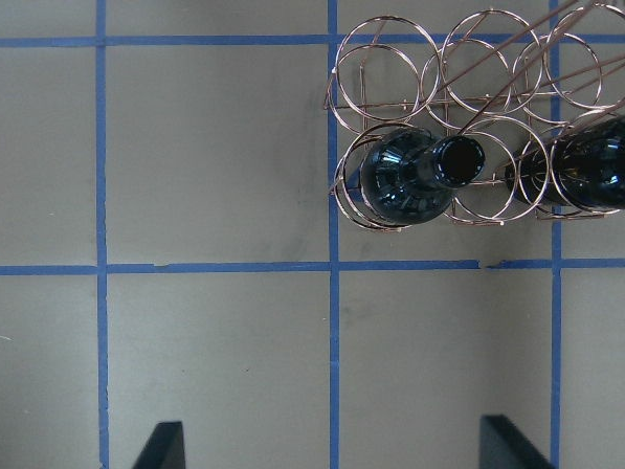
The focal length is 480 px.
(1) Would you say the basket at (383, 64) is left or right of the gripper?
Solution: right
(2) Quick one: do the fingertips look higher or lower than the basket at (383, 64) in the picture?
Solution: lower
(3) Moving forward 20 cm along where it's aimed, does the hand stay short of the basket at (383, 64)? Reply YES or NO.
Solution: YES
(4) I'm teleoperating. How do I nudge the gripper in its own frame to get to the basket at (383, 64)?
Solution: right 8.3 cm, up 22.3 cm and forward 37.2 cm
